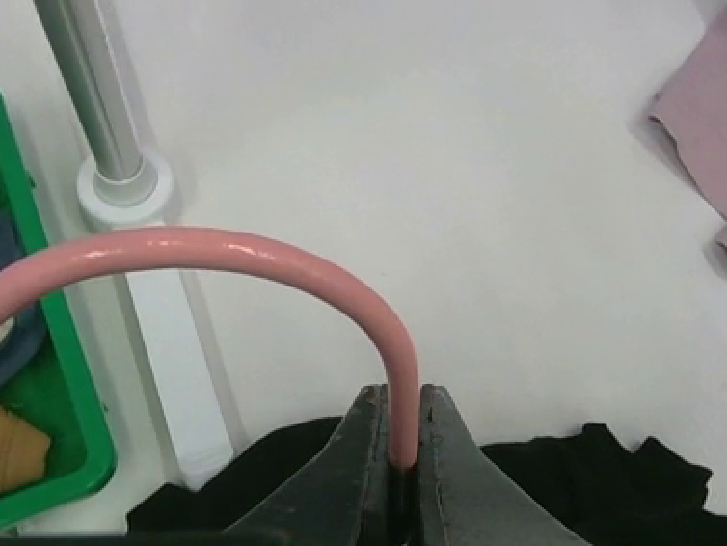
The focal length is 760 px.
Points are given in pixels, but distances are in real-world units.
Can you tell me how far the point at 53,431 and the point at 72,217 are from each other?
0.13 m

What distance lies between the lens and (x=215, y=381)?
16.92 inches

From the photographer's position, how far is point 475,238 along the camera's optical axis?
1.577ft

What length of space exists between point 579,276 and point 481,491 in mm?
404

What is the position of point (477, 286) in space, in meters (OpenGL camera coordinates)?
(0.071, -0.009, -0.467)

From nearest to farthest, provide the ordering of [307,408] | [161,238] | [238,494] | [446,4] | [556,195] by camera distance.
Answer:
[161,238]
[238,494]
[307,408]
[556,195]
[446,4]

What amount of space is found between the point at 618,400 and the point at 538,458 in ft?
0.29

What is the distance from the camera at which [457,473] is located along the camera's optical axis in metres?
0.10

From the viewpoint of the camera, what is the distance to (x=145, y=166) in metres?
0.44

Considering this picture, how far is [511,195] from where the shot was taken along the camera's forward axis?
496 mm

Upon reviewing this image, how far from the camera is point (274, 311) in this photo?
450mm

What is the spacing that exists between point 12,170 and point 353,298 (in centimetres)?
36.6

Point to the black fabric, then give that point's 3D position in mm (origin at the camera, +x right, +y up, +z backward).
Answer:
[623, 473], at (138, -106, -386)

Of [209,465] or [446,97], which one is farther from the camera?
[446,97]

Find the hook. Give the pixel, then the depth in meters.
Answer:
[161, 259], 0.093 meters

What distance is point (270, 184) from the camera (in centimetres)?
48.6

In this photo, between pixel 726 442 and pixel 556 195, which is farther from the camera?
pixel 556 195

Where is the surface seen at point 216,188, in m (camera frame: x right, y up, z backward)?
(-0.092, 0.053, -0.482)

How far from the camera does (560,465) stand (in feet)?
1.26
